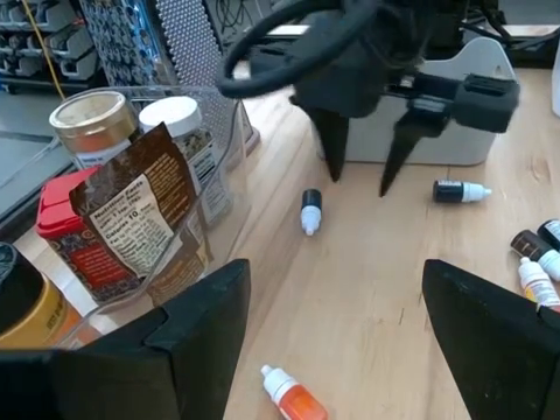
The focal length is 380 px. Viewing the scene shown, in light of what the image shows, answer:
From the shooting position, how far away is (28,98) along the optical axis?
2940 millimetres

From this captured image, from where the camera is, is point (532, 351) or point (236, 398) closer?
point (532, 351)

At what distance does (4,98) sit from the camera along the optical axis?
3002mm

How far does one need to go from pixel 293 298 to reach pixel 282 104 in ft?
1.04

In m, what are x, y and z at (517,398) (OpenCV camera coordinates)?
(0.042, 0.034, 0.064)

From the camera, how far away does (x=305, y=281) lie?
0.29m

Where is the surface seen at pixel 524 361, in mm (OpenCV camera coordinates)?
(42, 26, 62)

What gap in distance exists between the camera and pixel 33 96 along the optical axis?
296.4cm

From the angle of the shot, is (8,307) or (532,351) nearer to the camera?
(532,351)

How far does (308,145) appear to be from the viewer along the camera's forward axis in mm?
434

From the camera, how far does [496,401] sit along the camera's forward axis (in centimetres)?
7.0

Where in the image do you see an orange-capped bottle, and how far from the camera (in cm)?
(292,400), 21.0 cm

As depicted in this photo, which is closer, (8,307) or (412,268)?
(8,307)

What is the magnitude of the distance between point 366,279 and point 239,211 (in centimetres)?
14.1

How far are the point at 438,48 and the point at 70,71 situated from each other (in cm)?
280.4

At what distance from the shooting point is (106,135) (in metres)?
0.29

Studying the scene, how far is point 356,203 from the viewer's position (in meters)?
0.35

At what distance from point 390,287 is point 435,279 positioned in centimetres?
18.8
